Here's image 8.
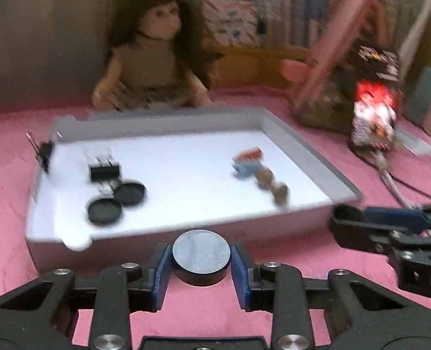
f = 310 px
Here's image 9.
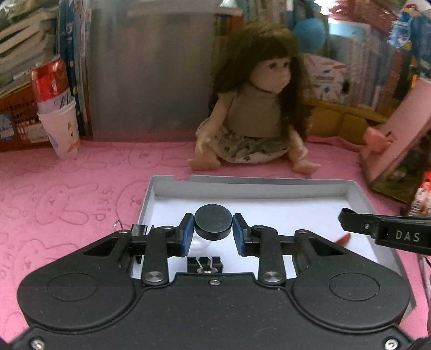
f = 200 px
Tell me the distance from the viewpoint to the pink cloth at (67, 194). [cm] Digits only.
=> 23.7
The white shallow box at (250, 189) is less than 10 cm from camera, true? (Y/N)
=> N.
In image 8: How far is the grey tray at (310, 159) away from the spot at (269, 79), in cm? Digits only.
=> 33.6
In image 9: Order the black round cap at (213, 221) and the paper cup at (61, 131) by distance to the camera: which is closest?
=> black round cap
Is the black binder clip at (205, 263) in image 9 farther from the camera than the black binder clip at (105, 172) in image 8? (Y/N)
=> N.
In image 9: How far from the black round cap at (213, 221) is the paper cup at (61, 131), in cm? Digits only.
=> 30.8
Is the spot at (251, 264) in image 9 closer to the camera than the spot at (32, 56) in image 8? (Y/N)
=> Y.
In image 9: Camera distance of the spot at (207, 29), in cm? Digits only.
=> 28.9
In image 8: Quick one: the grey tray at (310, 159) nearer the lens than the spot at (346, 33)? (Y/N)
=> Y.
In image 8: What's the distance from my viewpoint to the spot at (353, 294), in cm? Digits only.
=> 8.0
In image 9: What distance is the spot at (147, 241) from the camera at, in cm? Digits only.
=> 8.4
